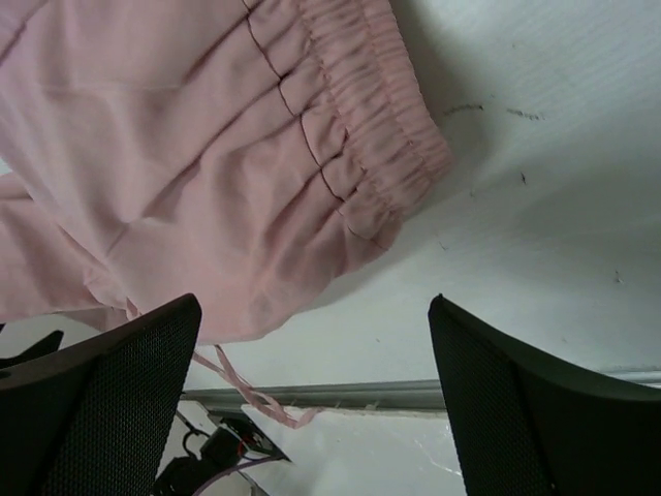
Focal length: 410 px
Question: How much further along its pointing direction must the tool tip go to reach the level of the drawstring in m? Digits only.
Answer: 0.080

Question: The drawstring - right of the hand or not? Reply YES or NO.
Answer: NO.

